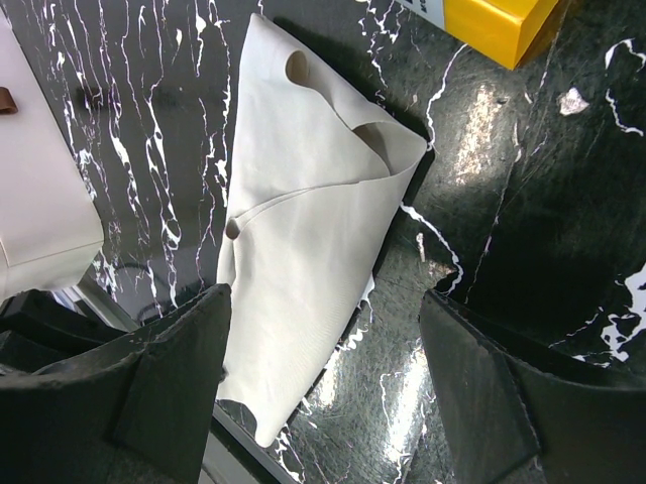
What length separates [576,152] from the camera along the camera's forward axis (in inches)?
4.15

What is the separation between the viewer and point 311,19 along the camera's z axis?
0.486 feet

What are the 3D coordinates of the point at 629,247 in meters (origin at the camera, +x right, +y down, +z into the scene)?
(0.080, 0.000, 0.104)

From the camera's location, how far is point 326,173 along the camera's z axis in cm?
15.4

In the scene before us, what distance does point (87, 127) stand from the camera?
1.054 feet

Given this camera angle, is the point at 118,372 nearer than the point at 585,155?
Yes

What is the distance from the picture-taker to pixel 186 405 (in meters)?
0.10

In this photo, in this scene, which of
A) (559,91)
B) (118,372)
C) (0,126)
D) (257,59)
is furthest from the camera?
(0,126)

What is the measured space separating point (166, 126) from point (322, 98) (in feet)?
0.47

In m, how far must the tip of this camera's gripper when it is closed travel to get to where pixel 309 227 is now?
0.04

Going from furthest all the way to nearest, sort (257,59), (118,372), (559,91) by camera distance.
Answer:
(257,59) > (559,91) > (118,372)

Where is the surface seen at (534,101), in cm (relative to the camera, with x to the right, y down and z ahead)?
(5.7, -4.0, 10.8)

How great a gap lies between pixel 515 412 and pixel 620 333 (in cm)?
6.0

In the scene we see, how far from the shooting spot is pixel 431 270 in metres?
0.15

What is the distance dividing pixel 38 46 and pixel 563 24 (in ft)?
1.33

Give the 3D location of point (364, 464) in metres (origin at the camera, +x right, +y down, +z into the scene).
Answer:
(0.020, 0.116, 0.209)

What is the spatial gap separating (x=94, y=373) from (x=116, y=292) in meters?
0.37

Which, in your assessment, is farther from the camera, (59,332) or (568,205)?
(59,332)

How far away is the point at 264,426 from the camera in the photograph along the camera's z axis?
25.2 centimetres

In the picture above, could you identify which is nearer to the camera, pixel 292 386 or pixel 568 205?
pixel 568 205

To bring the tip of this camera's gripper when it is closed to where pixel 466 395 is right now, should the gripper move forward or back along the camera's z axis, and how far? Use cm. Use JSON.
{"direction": "back", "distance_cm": 4.9}

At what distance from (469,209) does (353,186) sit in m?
0.04

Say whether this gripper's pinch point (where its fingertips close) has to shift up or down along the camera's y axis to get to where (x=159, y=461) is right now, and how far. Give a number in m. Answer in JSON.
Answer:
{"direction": "down", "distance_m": 0.029}

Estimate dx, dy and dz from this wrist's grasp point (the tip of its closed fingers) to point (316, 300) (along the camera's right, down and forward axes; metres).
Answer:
(-0.003, 0.006, 0.034)

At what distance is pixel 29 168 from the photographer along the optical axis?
1.115 feet

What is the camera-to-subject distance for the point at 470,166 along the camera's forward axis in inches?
4.93
